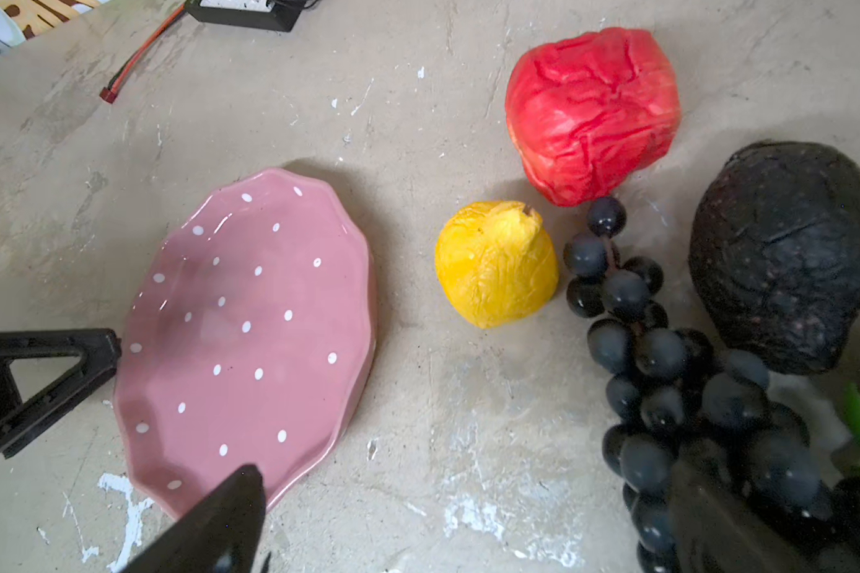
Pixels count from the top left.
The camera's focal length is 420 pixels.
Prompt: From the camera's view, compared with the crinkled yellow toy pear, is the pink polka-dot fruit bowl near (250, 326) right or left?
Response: left

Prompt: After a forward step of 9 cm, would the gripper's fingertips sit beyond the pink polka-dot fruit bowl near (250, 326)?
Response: no

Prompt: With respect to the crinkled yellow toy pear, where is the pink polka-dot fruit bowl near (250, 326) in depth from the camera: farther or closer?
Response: farther

